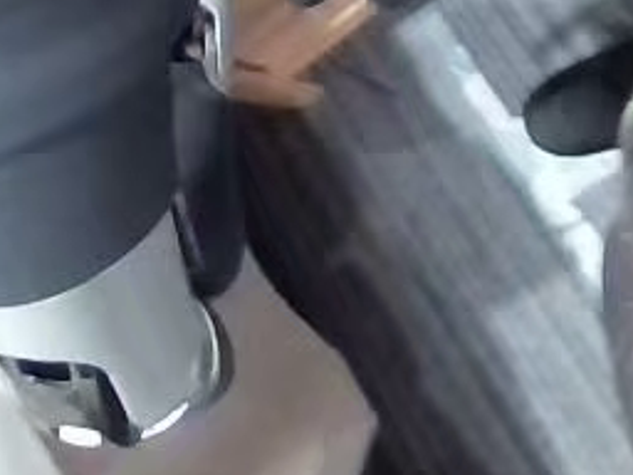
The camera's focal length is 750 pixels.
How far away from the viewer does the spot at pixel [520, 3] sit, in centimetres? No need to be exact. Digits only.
63

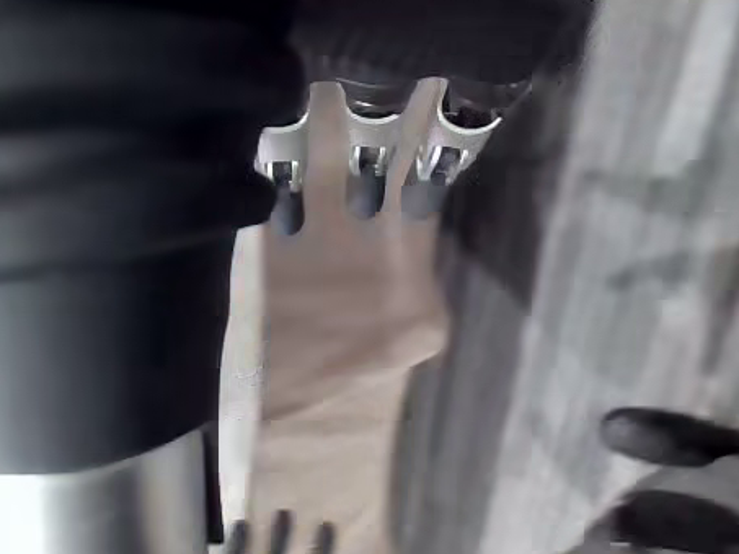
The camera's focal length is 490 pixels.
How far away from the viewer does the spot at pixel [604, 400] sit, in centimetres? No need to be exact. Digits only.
68

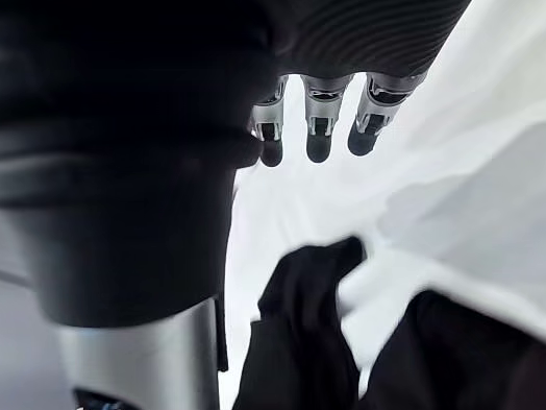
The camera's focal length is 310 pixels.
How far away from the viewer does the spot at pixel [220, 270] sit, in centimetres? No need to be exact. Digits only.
7

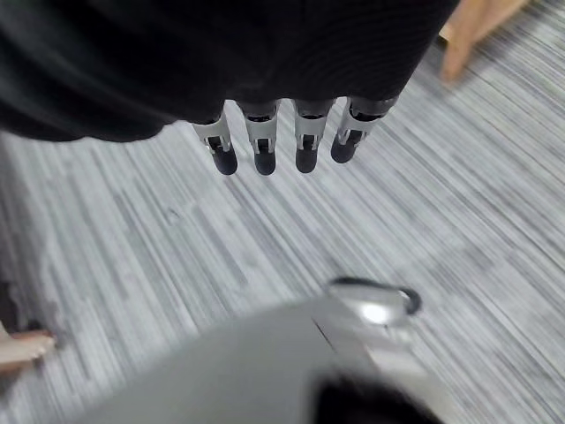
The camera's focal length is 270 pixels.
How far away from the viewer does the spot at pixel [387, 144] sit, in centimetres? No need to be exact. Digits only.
60

